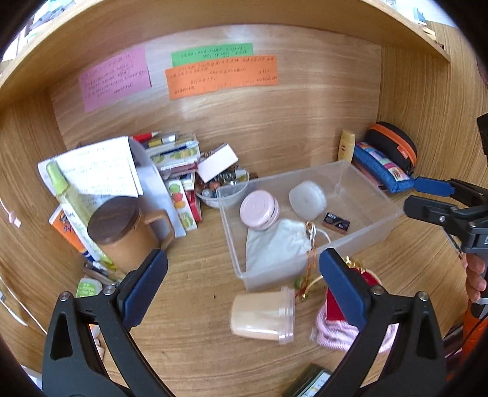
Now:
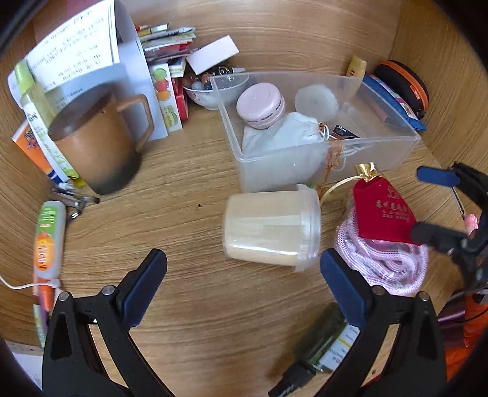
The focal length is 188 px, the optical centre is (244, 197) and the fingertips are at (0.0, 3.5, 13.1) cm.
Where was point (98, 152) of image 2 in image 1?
[134, 256]
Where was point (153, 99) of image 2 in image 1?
[172, 209]
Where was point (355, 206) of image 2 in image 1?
[328, 297]
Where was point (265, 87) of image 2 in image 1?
[261, 196]
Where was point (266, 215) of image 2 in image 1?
[259, 309]
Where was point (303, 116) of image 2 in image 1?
[292, 222]
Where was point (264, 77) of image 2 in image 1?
[261, 182]
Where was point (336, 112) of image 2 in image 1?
[324, 205]
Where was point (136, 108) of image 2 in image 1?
[159, 221]
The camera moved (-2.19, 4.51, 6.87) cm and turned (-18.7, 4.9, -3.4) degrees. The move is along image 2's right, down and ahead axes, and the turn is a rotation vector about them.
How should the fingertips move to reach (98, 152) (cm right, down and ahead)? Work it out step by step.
Same point in image 1: (134, 256)
Lens distortion: too large to triangulate
Depth ≈ 14.8 cm
Right of the camera ≈ -15.2 cm
Down from the camera ≈ -4.8 cm
Offset = (right, down, depth) − fingertips = (-15.2, -4.8, 14.8) − (0.0, 3.5, 13.1) = (-15.2, -8.3, 1.7) cm
Is that point where the fingertips would close? no
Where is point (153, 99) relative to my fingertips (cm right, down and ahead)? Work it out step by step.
Same point in image 1: (172, 209)
Lens distortion: too large to triangulate
Depth ≈ 19.8 cm
Right of the camera ≈ -11.7 cm
Down from the camera ≈ -12.7 cm
Offset = (right, down, depth) − fingertips = (-11.7, -12.7, 19.8) − (0.0, 3.5, 13.1) = (-11.7, -16.2, 6.7) cm
Is that point where the fingertips would close? no
